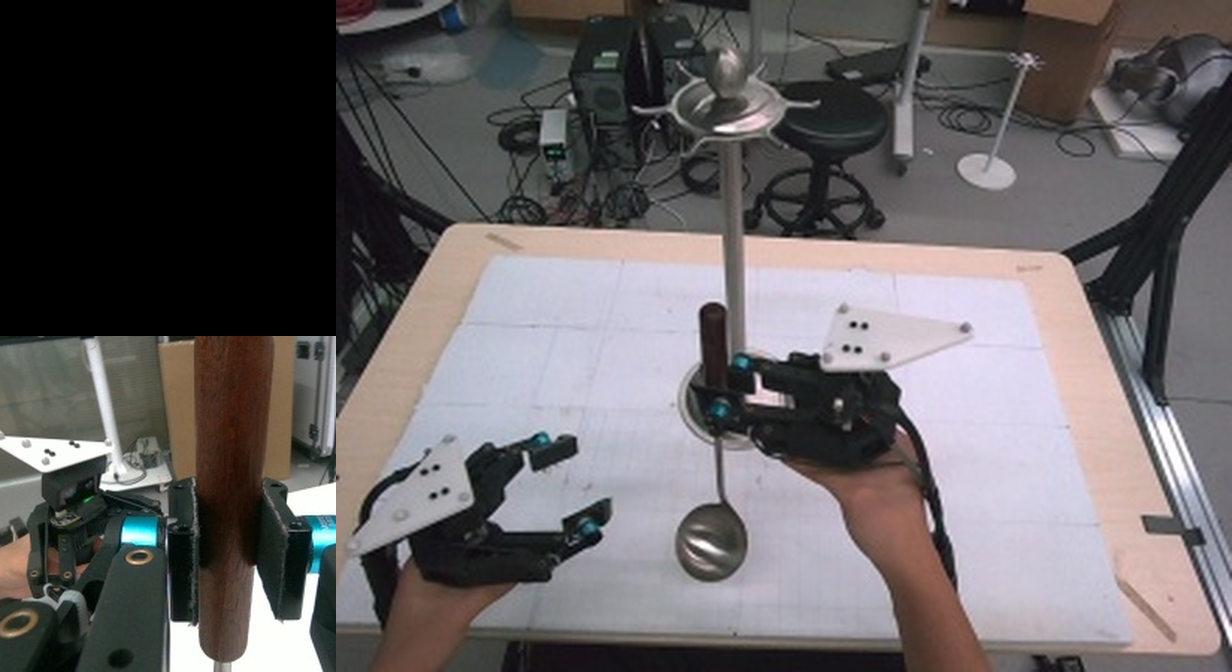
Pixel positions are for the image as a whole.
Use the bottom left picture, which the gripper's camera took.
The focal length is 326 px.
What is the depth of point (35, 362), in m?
2.379
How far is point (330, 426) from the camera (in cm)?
210.3
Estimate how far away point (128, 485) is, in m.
2.191
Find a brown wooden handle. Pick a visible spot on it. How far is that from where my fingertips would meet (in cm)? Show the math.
Where the fingertips would meet: at (216, 511), depth ≈ 11.2 cm
Brown wooden handle: at (233, 463), depth ≈ 8.3 cm
Forward = object depth − fingertip depth = 8.3 − 11.2 = -2.9 cm
Right of the fingertips ≈ 0.2 cm
Down from the fingertips ≈ -1.4 cm
Distance = √(forward² + right² + down²) = √((-2.9)² + 0.2² + (-1.4)²) = 3.2 cm
